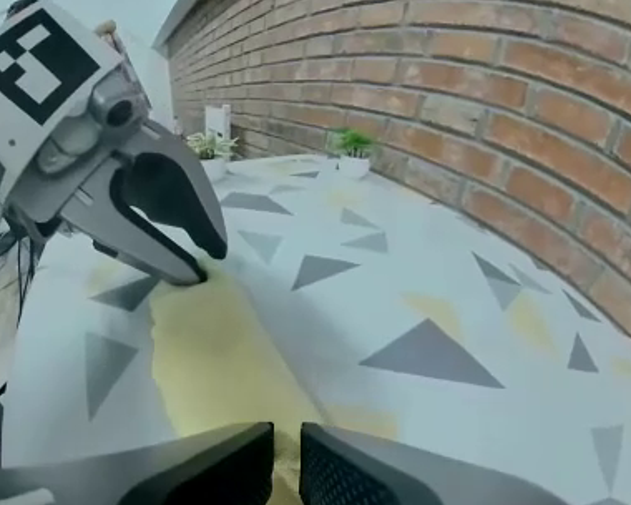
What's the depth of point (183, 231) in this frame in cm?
28.1
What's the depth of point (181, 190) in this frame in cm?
17.1
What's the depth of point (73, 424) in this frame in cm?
8.5
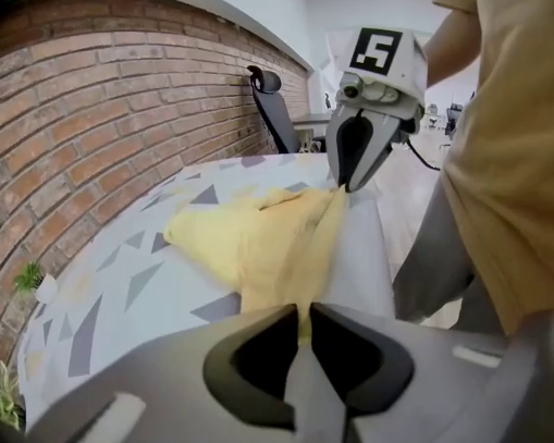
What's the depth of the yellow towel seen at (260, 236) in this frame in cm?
16.3
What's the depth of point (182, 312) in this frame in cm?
13.2
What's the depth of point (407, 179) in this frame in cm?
173.3
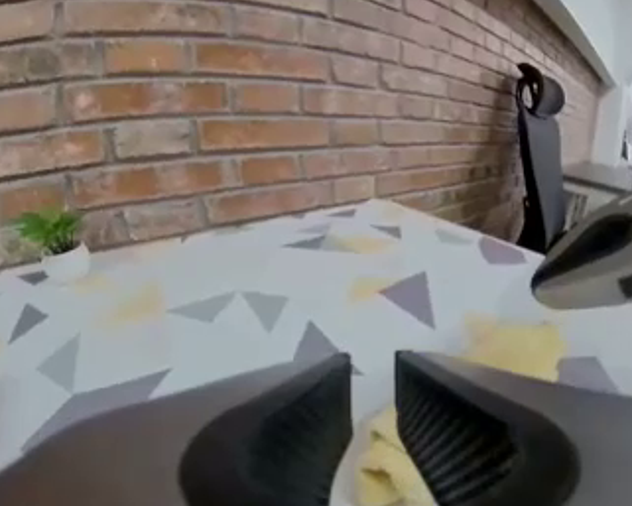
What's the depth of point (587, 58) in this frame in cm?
102.4
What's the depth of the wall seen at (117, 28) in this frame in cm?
29.7
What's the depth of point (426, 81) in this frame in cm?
58.8
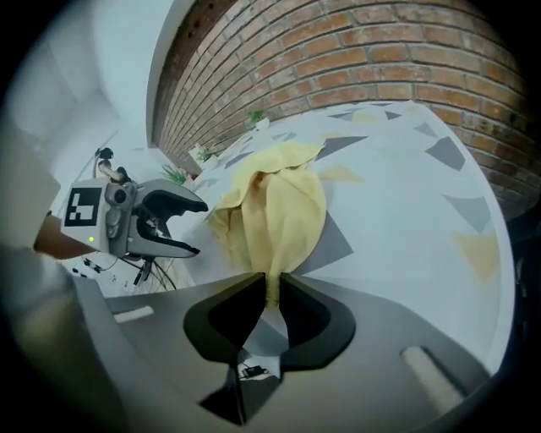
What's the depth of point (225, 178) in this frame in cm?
32.6
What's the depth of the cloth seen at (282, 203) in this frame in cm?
15.1
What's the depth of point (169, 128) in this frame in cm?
101.6
